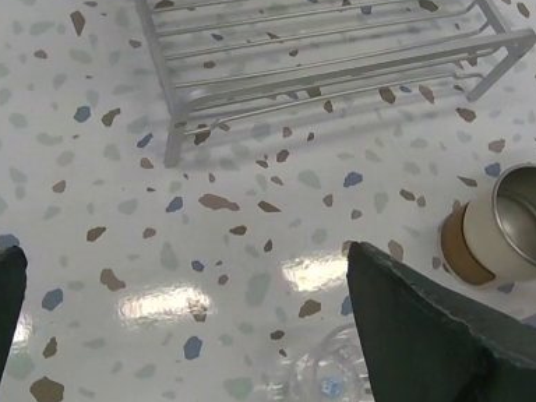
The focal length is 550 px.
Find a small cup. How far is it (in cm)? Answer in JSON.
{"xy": [526, 231], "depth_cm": 41.6}
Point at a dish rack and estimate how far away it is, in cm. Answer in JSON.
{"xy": [260, 28], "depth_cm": 49.8}
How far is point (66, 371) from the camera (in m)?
0.348
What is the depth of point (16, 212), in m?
0.387
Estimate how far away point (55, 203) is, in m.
0.395
